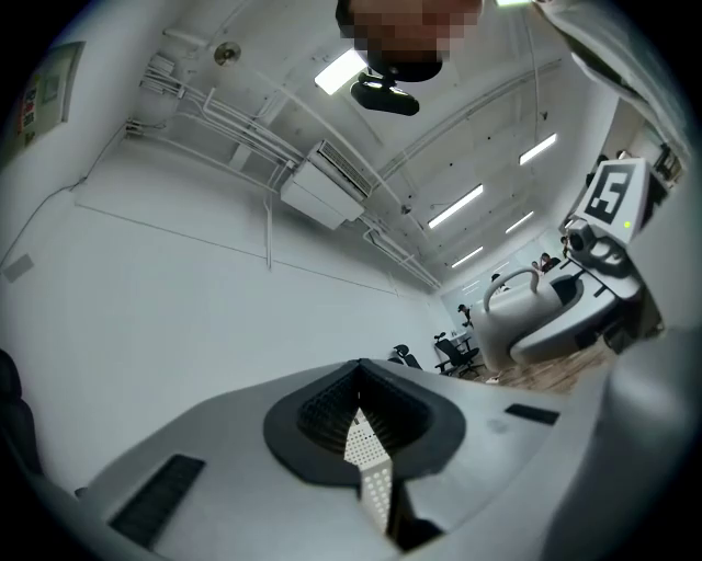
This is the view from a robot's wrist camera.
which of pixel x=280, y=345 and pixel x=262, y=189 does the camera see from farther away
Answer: pixel x=262, y=189
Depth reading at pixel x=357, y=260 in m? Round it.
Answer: approximately 2.8 m
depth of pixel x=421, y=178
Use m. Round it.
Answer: approximately 2.8 m
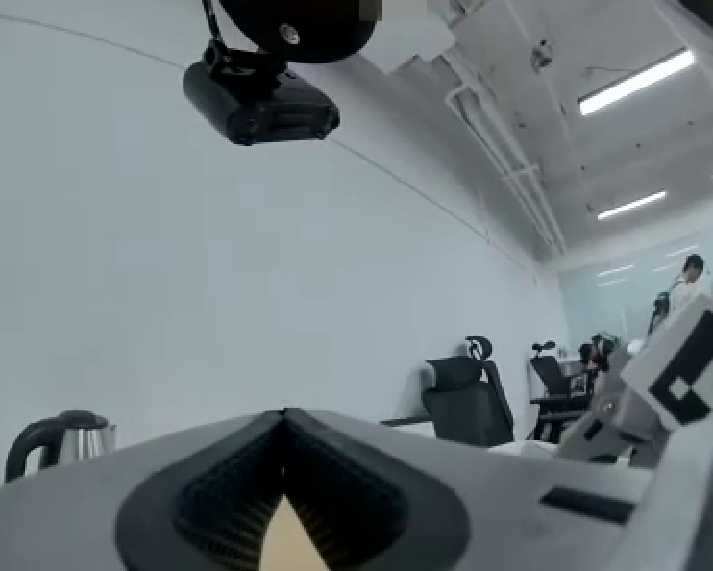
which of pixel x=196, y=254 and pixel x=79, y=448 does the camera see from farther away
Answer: pixel x=196, y=254
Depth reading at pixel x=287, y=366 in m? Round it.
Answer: approximately 0.9 m
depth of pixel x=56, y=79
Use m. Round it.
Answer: approximately 0.4 m
